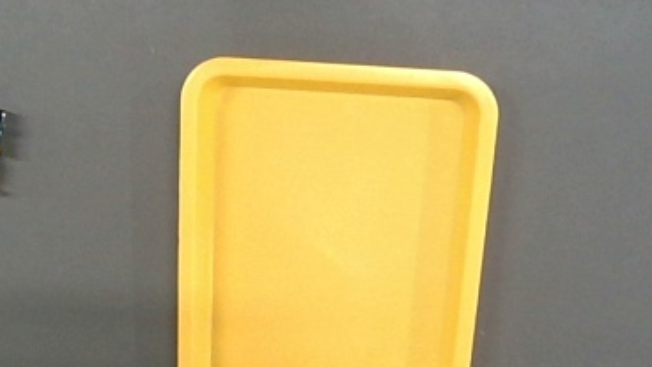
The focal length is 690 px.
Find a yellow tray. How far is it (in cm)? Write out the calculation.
Pixel: (337, 245)
Edge pixels: (177, 239), (483, 260)
Apparent span = √((483 − 177)² + (260 − 239)²) = 307 px
True span ≈ 26.9 cm
Distance = focal length × true span ÷ apparent span = 690 × 26.9 ÷ 307 = 60.5 cm
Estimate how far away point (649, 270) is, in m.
0.616
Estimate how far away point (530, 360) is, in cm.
64.2
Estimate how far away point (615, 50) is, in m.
0.577
